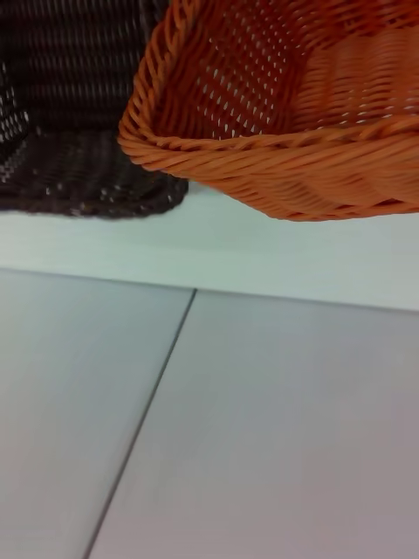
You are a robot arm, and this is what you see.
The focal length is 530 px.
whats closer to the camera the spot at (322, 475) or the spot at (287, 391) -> The spot at (322, 475).
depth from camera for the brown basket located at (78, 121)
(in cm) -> 48.8 cm.
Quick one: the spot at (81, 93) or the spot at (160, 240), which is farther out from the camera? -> The spot at (160, 240).
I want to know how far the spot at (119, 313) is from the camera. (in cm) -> 59.1 cm.
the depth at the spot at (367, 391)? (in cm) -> 49.4 cm.
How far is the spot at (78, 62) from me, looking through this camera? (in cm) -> 45.0 cm.
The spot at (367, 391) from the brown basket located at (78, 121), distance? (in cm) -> 36.3 cm.
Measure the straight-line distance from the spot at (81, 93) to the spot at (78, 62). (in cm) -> 2.7 cm.
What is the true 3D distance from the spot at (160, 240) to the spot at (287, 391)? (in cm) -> 21.4 cm.
